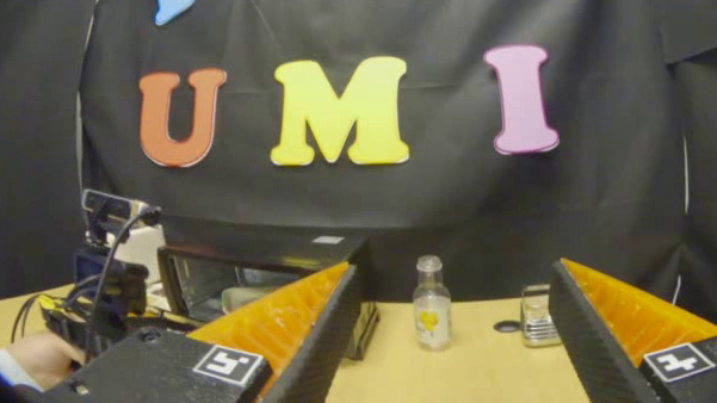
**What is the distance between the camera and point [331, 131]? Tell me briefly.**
About 925 millimeters from the camera.

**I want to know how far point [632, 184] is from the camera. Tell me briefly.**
790 millimeters from the camera.

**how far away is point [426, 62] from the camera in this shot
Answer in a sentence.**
I'd estimate 862 millimeters.

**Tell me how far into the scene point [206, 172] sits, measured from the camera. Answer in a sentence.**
The camera is 994 millimeters from point [206, 172].

